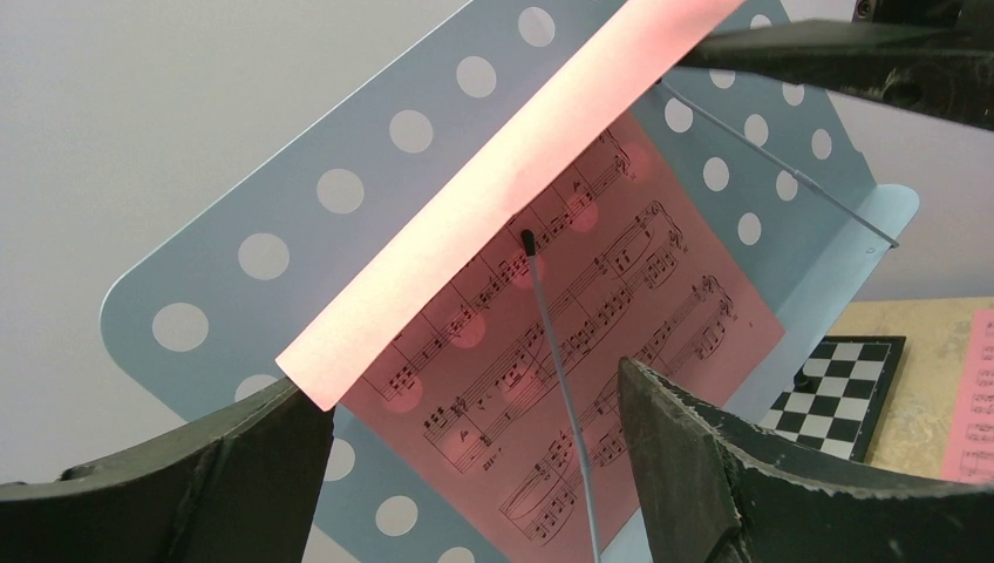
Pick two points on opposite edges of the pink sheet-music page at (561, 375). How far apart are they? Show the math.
True size ≈ 20.9 cm
Endpoints: (446, 498), (705, 223)
Apparent size = √((705 − 446)² + (498 − 223)²) = 378 px
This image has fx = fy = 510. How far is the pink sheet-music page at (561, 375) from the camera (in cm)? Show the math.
Depth = focal length × true size / apparent size = 510 × 20.9 / 378 = 28.2 cm
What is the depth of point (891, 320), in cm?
78.1
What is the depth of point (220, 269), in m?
0.208
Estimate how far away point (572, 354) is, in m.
0.268
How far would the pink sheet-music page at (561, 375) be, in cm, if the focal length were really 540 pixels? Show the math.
Depth = focal length × true size / apparent size = 540 × 20.9 / 378 = 29.9 cm
